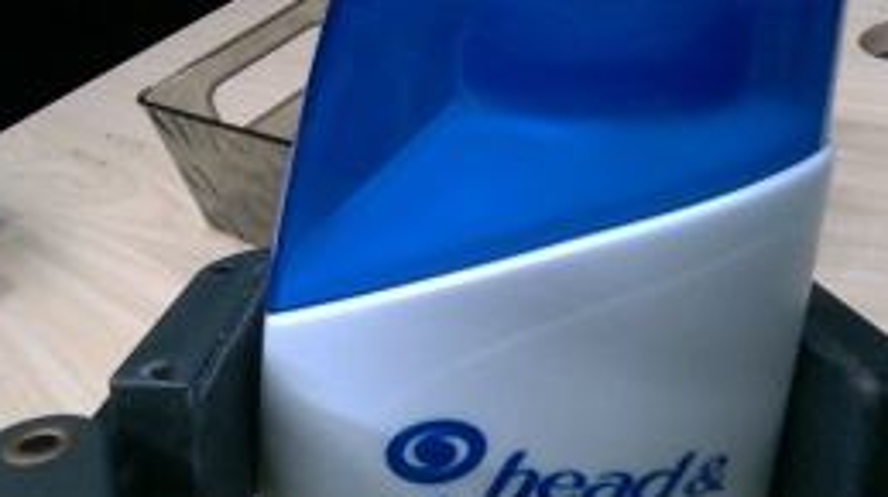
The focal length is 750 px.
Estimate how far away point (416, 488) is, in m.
0.074
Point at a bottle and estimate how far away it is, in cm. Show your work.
Pixel: (557, 203)
Endpoints: (277, 244), (805, 299)
Apparent size = √((805 − 277)² + (299 − 244)²) = 531 px
Real size ≈ 5.1 cm
Depth = focal length × real size / apparent size = 750 × 5.1 / 531 = 7.2 cm
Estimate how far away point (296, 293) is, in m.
0.073
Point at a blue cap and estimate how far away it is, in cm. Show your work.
Pixel: (574, 66)
Endpoints: (303, 107), (831, 90)
Apparent size = √((831 − 303)² + (107 − 90)²) = 528 px
Real size ≈ 4.6 cm
Depth = focal length × real size / apparent size = 750 × 4.6 / 528 = 6.5 cm
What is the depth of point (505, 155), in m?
0.066
